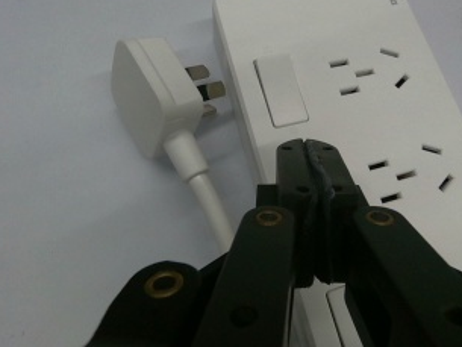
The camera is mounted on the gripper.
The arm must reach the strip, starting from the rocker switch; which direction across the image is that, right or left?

right

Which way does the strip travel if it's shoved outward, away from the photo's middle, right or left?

right

